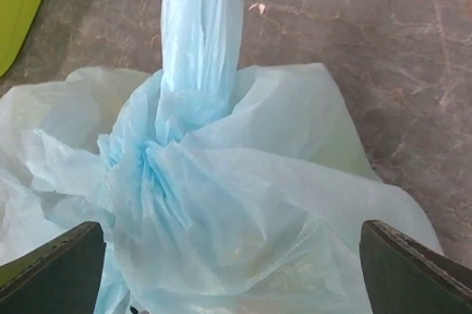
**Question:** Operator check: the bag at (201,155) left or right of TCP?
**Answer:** That's left.

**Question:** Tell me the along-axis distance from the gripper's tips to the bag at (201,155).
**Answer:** 2.7 centimeters or so.

